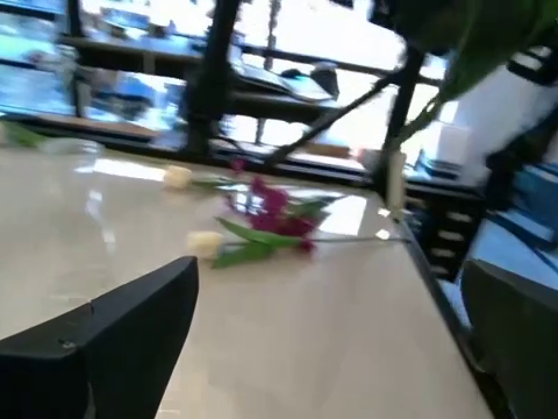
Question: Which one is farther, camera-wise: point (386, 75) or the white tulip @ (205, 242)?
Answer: point (386, 75)

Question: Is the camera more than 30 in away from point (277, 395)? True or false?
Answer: false

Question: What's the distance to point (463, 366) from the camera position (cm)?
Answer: about 35.5 cm

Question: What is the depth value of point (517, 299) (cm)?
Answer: about 8.1 cm

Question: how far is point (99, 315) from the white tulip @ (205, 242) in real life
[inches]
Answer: about 14.5 in

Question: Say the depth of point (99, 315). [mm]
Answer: about 71 mm

